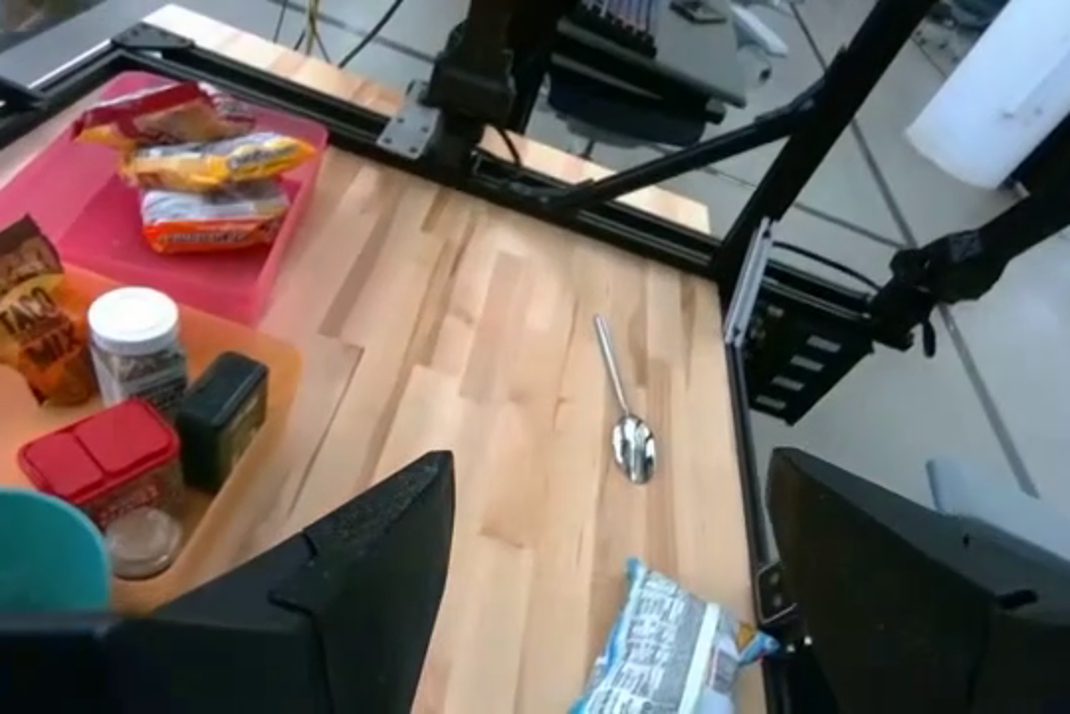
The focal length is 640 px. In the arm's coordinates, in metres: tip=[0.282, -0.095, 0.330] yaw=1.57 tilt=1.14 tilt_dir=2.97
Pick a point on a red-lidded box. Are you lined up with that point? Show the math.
Red-lidded box: at (102, 461)
Spot straight below the gripper: below the image
Error right in the image ≈ -0.173 m
Error up in the image ≈ 0.134 m
Image right, in the arm's axes = (cos(yaw), sin(yaw)) = (cos(1.57), sin(1.57)) = (0.001, 1.000)
Image up, in the arm's axes = (-sin(yaw), cos(yaw)) = (-1.000, 0.001)
Move = error right × image right + error up × image up = -0.173 × (0.001, 1.000) + 0.134 × (-1.000, 0.001) = (-0.134, -0.173) m
Goal = tip + move = (0.282, -0.095) + (-0.134, -0.173) = (0.148, -0.268) m
Distance to move = √((-0.134)² + (-0.173)²) = 0.219 m
Lined up (within 0.02 m)? 0.219 ≥ 0.02, so no
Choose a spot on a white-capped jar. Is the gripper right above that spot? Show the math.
White-capped jar: at (135, 342)
Spot straight below the gripper: below the image
Error right in the image ≈ -0.180 m
Error up in the image ≈ 0.197 m
Image right, in the arm's axes = (cos(yaw), sin(yaw)) = (cos(1.57), sin(1.57)) = (0.001, 1.000)
Image up, in the arm's axes = (-sin(yaw), cos(yaw)) = (-1.000, 0.001)
Move = error right × image right + error up × image up = -0.180 × (0.001, 1.000) + 0.197 × (-1.000, 0.001) = (-0.197, -0.180) m
Goal = tip + move = (0.282, -0.095) + (-0.197, -0.180) = (0.085, -0.275) m
Distance to move = √((-0.197)² + (-0.180)²) = 0.267 m
Lined up (within 0.02 m)? 0.267 ≥ 0.02, so no
